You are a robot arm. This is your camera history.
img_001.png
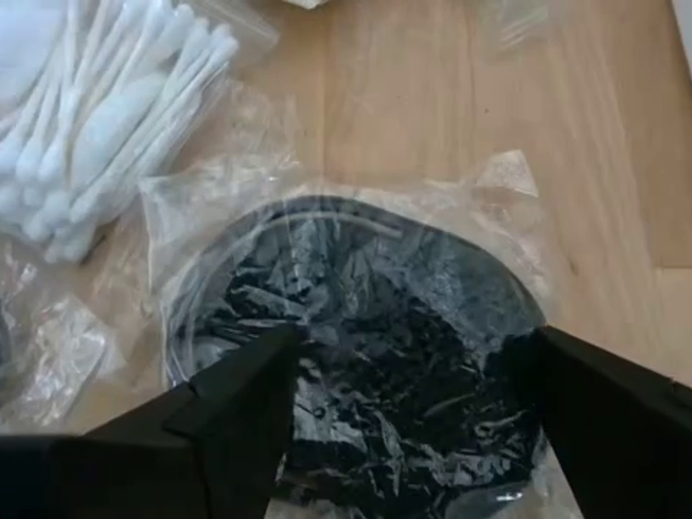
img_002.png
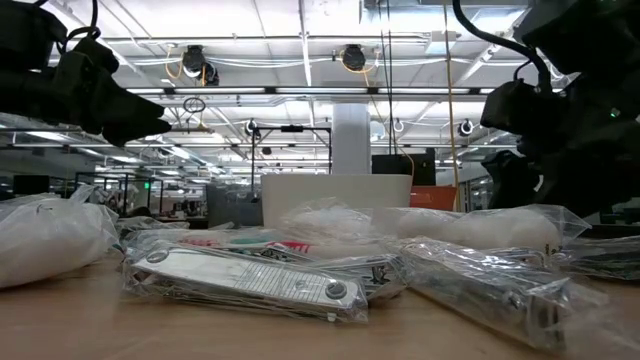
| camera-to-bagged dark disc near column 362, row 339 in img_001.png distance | 107 millimetres |
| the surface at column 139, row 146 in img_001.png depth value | 122 millimetres |
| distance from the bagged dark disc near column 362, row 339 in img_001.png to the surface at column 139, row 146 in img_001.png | 76 millimetres |
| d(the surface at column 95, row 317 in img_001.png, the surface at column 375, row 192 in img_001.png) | 77 millimetres |
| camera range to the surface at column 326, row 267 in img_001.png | 111 millimetres |
